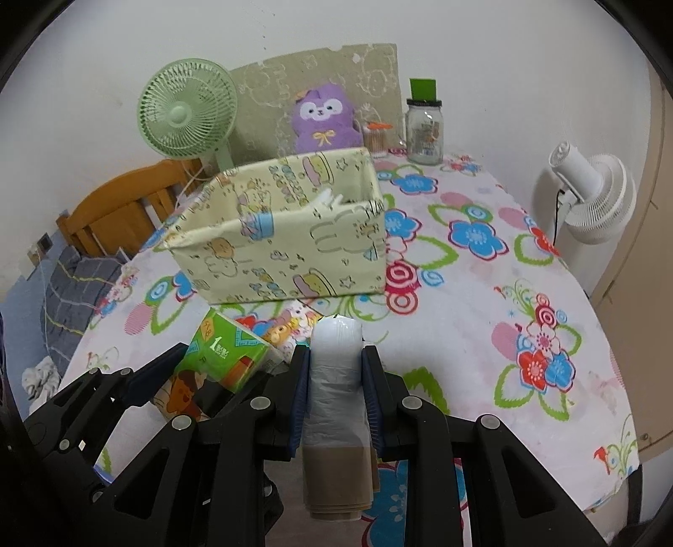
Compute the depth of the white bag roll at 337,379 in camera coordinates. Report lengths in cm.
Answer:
Roughly 10.9cm
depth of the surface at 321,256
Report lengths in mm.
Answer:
Roughly 210mm
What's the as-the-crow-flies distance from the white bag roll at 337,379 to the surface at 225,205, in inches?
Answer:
Roughly 11.1in
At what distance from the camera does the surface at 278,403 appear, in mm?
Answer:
Roughly 80mm
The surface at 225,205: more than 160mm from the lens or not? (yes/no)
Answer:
Yes
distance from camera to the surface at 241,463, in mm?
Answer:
Roughly 52mm
